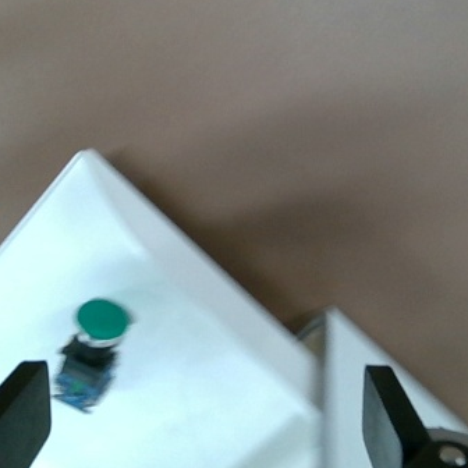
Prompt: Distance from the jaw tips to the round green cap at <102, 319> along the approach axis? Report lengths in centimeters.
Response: Approximately 21.6 centimeters.

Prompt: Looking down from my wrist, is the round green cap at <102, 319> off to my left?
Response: Yes.

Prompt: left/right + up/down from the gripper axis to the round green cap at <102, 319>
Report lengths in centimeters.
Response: Left: 9.1 centimeters, down: 6.3 centimeters.

